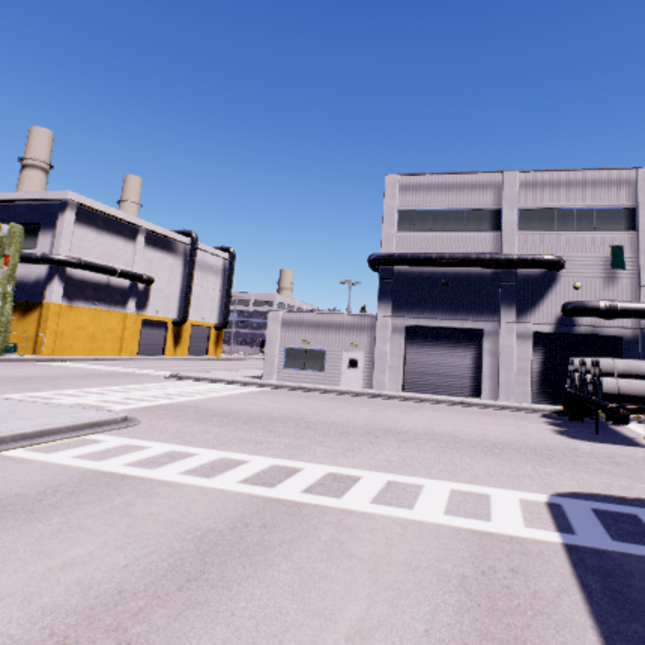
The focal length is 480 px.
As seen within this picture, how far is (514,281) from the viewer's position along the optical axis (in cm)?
2971

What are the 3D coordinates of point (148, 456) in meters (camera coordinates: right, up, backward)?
(-4.11, -3.12, -12.27)

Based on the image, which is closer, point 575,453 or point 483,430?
point 575,453

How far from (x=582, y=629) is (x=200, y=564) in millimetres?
4578

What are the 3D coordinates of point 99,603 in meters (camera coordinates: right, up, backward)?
(-2.34, -2.95, -5.68)

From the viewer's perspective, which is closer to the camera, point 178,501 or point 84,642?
point 84,642

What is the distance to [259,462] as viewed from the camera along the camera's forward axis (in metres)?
12.2

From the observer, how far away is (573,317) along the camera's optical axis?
1128 inches

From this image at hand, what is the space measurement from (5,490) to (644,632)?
32.3 ft

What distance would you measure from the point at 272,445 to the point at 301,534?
651cm

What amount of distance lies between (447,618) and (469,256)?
26.7 meters

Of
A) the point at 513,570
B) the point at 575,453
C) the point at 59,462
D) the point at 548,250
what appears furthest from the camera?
the point at 548,250

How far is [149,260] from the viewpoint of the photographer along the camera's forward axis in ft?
196

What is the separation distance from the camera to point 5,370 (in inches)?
1299

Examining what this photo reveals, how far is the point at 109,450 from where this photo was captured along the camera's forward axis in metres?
12.7

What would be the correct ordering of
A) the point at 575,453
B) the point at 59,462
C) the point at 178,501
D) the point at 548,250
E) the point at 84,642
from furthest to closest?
the point at 548,250 > the point at 575,453 > the point at 59,462 > the point at 178,501 > the point at 84,642

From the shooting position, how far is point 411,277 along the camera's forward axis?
3212 cm

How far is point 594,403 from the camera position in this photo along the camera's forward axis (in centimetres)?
2146

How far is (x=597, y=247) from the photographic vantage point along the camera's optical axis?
1117 inches

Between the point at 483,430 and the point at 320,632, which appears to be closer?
the point at 320,632

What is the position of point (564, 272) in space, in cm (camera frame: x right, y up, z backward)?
(1525, 316, -2895)

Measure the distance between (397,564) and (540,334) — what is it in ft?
85.8

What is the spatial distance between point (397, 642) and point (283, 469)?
6.71 m
